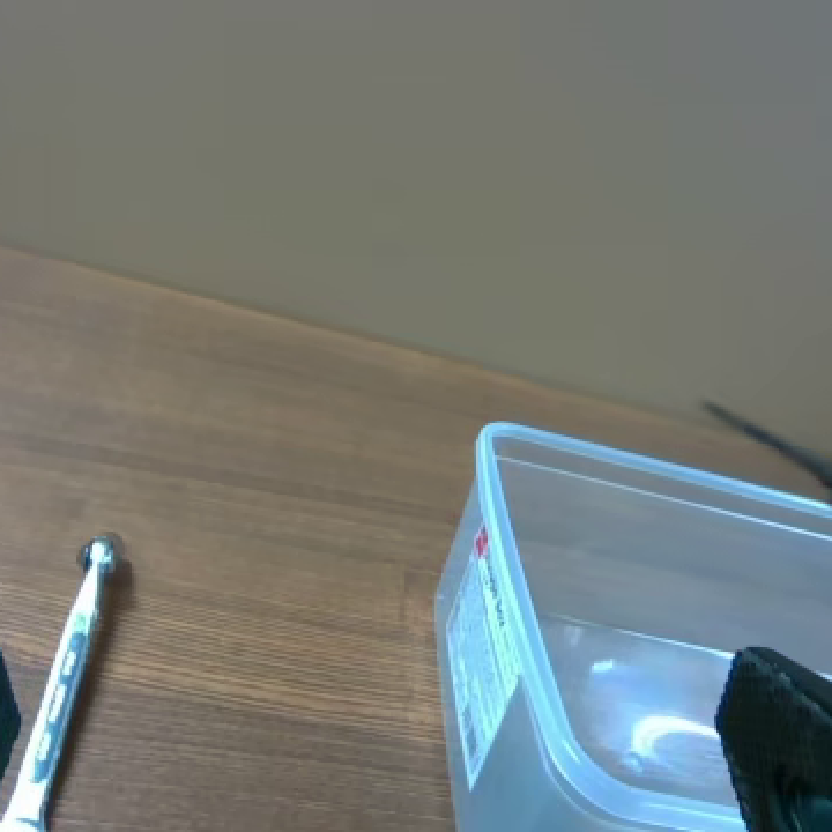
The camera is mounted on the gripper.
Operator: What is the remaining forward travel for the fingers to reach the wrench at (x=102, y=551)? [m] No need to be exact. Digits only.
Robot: 0.19
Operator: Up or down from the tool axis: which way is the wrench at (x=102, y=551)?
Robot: down
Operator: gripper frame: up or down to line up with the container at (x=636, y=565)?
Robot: down
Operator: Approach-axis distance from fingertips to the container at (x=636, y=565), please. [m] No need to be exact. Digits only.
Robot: 0.23
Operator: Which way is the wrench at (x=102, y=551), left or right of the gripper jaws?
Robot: left
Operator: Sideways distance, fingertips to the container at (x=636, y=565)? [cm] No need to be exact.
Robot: right by 13
